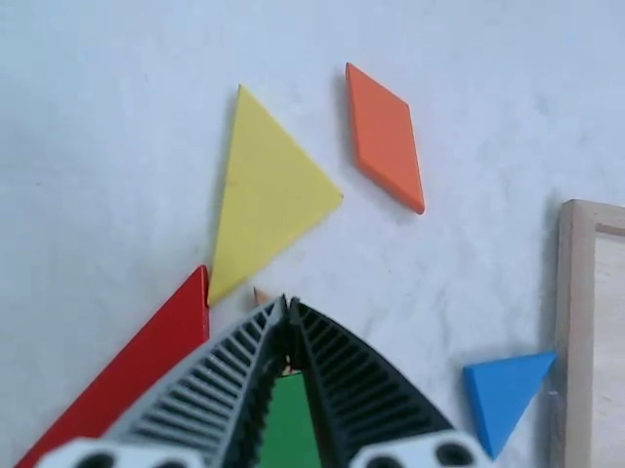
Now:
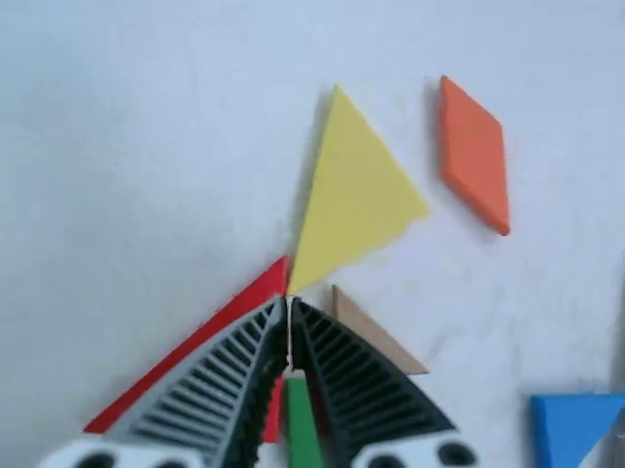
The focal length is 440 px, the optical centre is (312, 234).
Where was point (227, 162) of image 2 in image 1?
[136, 177]
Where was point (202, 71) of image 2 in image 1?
[102, 88]
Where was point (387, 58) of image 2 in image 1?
[288, 52]
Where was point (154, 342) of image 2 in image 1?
[79, 370]
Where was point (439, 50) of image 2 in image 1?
[340, 38]
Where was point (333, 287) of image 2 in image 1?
[254, 289]
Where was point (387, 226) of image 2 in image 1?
[301, 220]
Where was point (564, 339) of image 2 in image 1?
[489, 306]
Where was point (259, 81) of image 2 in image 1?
[161, 91]
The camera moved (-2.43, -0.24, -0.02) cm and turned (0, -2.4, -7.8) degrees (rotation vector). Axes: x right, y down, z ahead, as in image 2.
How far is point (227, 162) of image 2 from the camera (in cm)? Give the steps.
Match in image 1: (136, 177)
Lens distortion: small
With the camera's turn undone = (136, 177) rotated by (0, 2.4, 7.8) degrees = (166, 156)
Disparity in x = 166 - 227 = -61 px
Pixels from centre = 166 - 312 = -146 px
Depth = (focal length * move right - pixels from centre * move ahead) / disparity = (440 * (-2.43) - (-146) * (-0.02)) / (-61) = (-1069.2 - 2.92) / (-61) = -1072.12 / (-61) = 17.6 cm
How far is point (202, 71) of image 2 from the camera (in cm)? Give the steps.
Match in image 1: (102, 88)
Lens distortion: small
With the camera's turn undone = (102, 88) rotated by (0, 2.4, 7.8) degrees = (145, 65)
Disparity in x = 145 - 202 = -57 px
Pixels from centre = 145 - 312 = -167 px
Depth = (focal length * move right - pixels from centre * move ahead) / disparity = (440 * (-2.43) - (-167) * (-0.02)) / (-57) = (-1069.2 - 3.34) / (-57) = -1072.54 / (-57) = 18.8 cm
